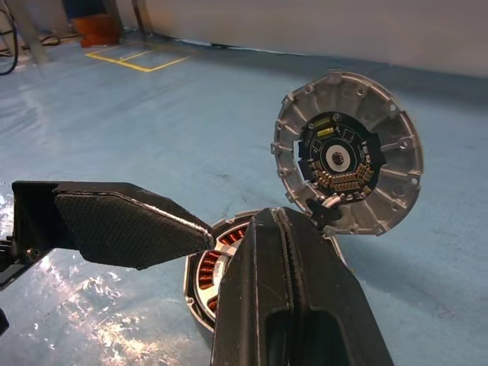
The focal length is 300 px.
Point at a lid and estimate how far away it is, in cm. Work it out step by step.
Pixel: (346, 148)
Edge pixels: (307, 85), (389, 229)
Apparent size = sqrt((389 - 307)**2 + (229 - 85)**2) = 166 px
Real size ~ 8.7 cm
Distance from the camera = focal length * real size / apparent size = 300 * 8.7 / 166 = 15.7 cm
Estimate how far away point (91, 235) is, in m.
0.101
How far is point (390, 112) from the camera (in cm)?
13.5
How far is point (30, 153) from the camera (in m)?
0.392
